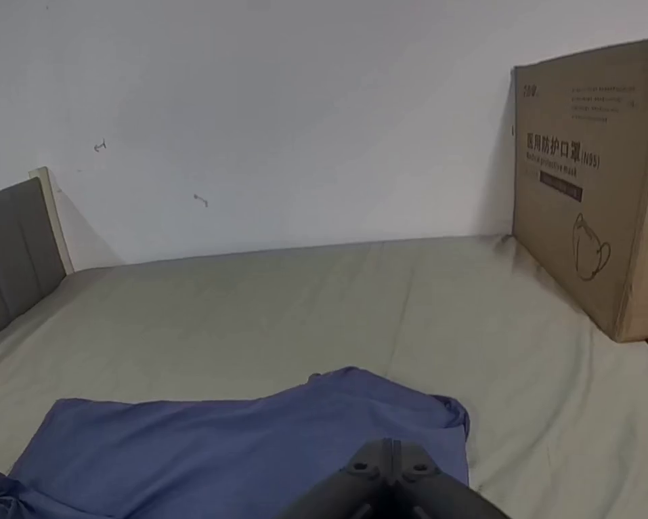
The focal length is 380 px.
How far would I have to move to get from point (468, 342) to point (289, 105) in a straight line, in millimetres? Straight line: 781 millimetres.
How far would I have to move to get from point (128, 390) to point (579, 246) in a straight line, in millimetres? Straight line: 857 millimetres.
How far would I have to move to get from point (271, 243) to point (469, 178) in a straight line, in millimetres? Straight line: 614 millimetres.
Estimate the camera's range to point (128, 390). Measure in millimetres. The depth is 560 millimetres.
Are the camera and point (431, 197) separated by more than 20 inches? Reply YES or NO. YES
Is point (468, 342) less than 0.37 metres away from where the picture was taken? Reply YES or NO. NO
